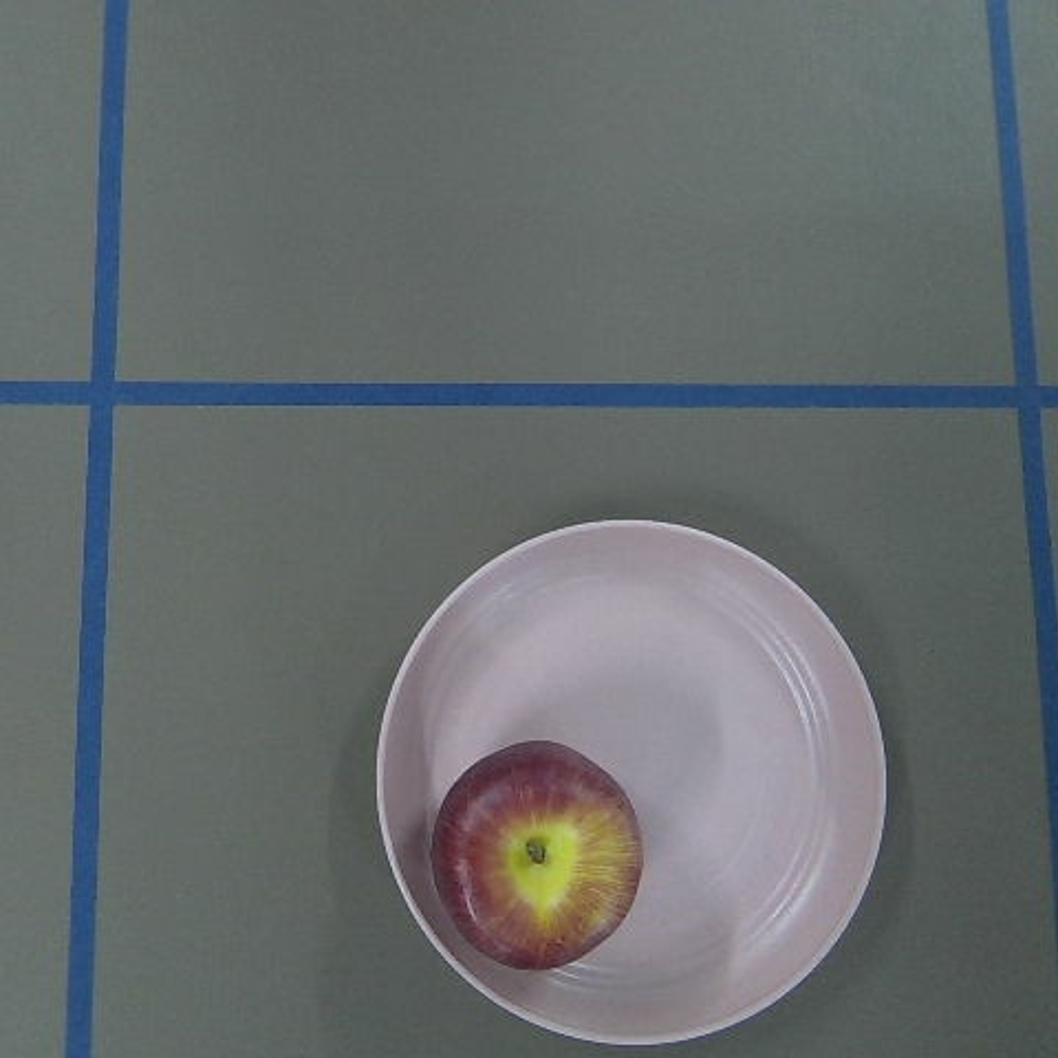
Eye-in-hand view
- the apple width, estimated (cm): 7.5
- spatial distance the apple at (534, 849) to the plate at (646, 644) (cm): 11.0
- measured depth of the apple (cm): 35.3
